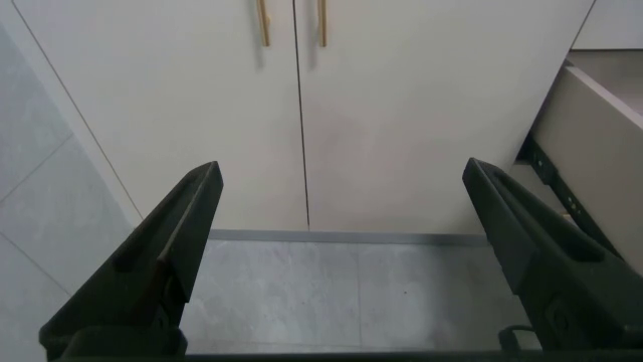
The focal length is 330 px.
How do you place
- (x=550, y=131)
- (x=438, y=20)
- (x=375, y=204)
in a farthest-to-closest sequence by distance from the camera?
(x=375, y=204) → (x=550, y=131) → (x=438, y=20)

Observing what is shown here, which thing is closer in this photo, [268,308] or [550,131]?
[550,131]

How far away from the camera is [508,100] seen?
19.89 inches

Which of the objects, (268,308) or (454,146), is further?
(268,308)

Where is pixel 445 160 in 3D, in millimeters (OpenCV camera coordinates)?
(225, -45, 594)

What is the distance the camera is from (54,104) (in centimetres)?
53.1

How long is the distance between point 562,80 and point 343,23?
34.0 cm

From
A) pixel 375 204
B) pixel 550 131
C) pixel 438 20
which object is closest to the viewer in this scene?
pixel 438 20

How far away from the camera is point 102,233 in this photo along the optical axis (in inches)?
25.94

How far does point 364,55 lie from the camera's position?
46.6cm

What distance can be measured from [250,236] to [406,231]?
15.52 inches

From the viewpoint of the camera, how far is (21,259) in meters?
0.496

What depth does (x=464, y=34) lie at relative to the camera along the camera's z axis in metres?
0.441

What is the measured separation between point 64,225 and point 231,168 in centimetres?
29.9

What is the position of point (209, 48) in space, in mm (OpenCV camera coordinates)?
(-156, -192, 464)

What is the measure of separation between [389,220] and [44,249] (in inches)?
24.72

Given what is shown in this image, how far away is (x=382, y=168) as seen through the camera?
614mm

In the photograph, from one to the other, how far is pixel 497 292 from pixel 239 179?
62.4cm

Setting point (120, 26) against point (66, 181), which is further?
point (66, 181)

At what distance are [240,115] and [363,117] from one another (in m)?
0.200

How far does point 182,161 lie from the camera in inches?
24.02

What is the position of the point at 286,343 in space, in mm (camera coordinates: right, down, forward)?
(-70, 330, 687)

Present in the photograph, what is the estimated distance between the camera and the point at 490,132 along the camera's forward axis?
0.548 m
